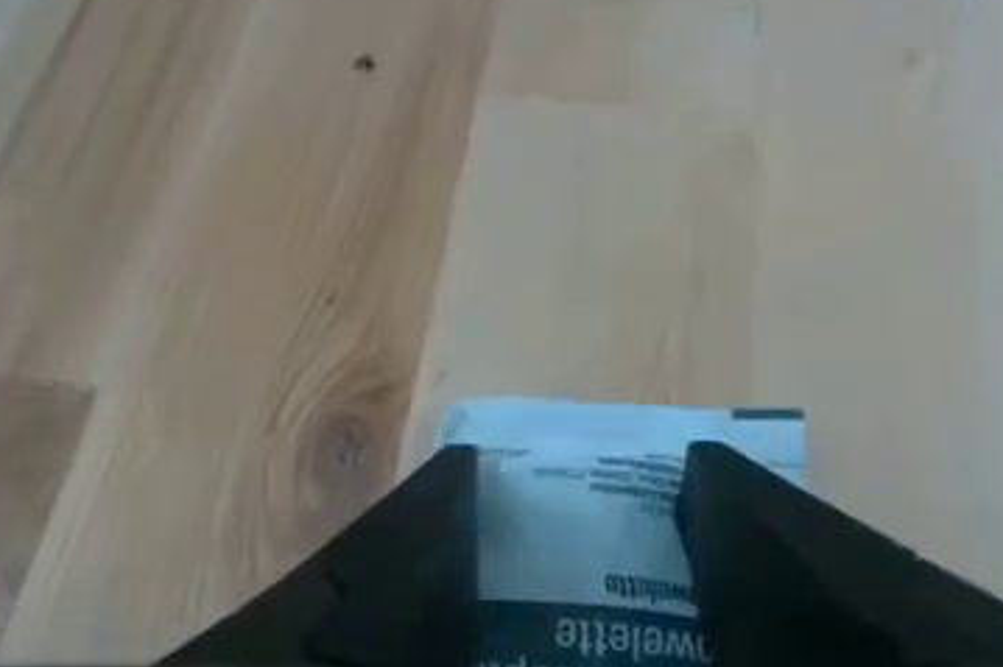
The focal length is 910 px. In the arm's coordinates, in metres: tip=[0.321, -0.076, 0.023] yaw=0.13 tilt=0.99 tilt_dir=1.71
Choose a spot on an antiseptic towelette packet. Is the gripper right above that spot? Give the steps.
Antiseptic towelette packet: at (582, 634)
Going straight down, the gripper lands at: (589, 492)
Offset right in the picture ~ -0.001 m
Offset up in the picture ~ -0.017 m
Picture right, in the arm's axes = (cos(yaw), sin(yaw)) = (cos(0.13), sin(0.13)) = (0.992, 0.130)
Picture up, in the arm's axes = (-sin(yaw), cos(yaw)) = (-0.130, 0.992)
Move = offset right * picture right + offset up * picture up = -0.001 * (0.992, 0.130) + (-0.017) * (-0.130, 0.992) = (0.001, -0.017) m
Goal = tip + move = (0.321, -0.076) + (0.001, -0.017) = (0.322, -0.093) m
Distance to move = sqrt(0.001**2 + (-0.017)**2) = 0.017 m
Lined up (within 0.02 m)? 0.017 < 0.02, so yes
